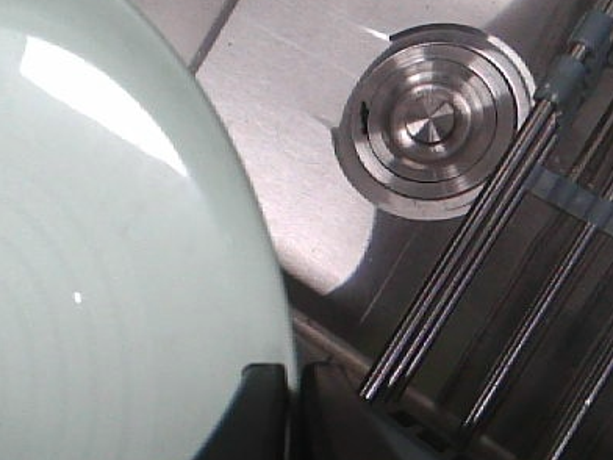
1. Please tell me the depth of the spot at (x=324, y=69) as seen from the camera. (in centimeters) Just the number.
53.6
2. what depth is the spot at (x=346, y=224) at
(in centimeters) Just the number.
50.8
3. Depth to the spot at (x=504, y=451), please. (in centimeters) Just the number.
45.1
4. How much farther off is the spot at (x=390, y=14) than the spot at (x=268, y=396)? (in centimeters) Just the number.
42.9
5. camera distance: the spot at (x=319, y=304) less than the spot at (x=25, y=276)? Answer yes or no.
No
